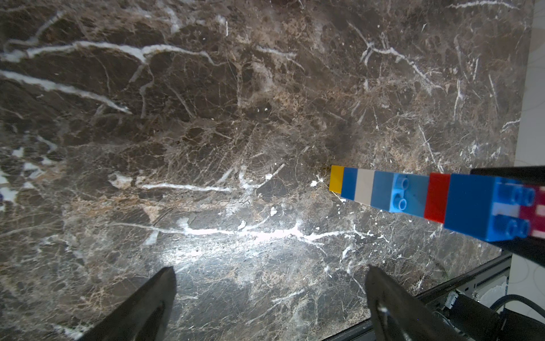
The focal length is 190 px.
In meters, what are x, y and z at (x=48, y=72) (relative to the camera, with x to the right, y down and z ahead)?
(-0.165, -0.068, 0.141)

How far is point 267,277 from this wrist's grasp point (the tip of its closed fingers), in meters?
0.154

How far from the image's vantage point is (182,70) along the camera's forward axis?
0.175 meters

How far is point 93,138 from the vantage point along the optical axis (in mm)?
155

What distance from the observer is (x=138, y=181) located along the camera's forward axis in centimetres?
17.0

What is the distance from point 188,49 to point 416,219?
1.376 feet

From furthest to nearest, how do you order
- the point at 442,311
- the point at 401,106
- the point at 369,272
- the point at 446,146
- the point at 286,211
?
the point at 442,311 > the point at 446,146 > the point at 401,106 > the point at 286,211 > the point at 369,272

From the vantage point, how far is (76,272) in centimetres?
15.9

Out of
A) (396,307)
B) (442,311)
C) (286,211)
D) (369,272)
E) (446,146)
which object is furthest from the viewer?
(442,311)

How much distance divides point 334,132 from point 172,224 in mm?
214

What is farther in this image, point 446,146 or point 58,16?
point 446,146

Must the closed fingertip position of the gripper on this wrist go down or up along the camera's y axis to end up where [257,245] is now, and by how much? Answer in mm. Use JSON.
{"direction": "down", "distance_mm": 30}

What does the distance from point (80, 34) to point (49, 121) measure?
66mm

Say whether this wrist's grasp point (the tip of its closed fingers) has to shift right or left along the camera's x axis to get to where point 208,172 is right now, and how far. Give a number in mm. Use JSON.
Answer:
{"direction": "left", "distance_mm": 62}

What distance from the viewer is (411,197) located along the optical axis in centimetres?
15.8

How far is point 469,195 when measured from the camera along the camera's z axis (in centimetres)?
10.6

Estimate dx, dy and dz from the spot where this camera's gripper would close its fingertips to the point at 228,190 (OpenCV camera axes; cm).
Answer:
(-4.4, -3.1, 10.7)

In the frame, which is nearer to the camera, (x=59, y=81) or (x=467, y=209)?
(x=467, y=209)

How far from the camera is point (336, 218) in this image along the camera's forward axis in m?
0.266

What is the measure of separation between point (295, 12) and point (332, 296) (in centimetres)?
34.8

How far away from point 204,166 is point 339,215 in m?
0.191

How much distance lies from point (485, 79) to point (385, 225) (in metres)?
0.367

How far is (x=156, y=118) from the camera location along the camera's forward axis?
17.1 centimetres

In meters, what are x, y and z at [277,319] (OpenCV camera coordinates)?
(0.009, 0.178, 0.244)

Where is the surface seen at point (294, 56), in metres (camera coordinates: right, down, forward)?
(0.027, -0.122, 0.218)

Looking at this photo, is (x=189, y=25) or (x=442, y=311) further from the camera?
(x=442, y=311)

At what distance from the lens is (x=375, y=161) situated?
0.286 m
